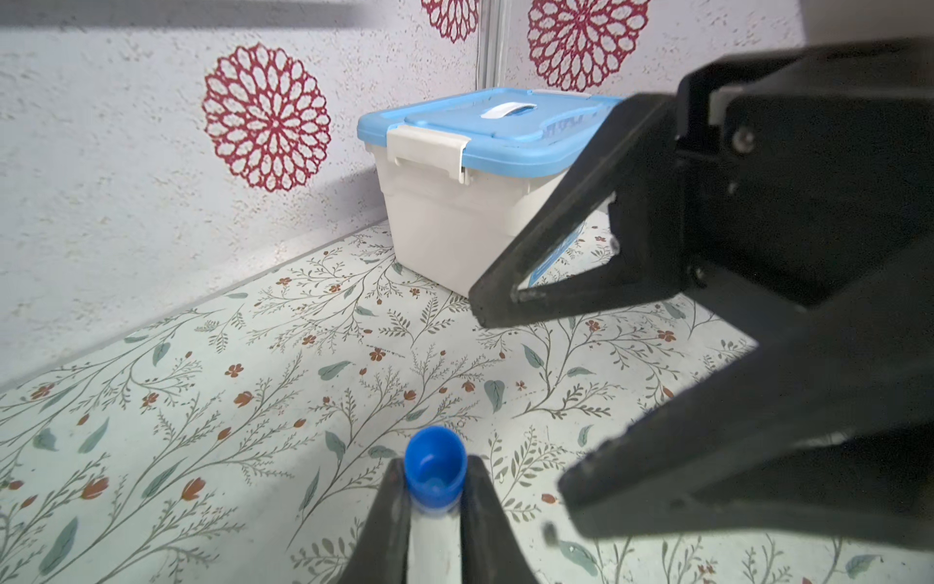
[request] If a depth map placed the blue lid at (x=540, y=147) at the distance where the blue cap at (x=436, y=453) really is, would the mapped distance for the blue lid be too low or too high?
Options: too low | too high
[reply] too low
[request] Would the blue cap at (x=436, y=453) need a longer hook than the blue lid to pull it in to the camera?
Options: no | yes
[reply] no
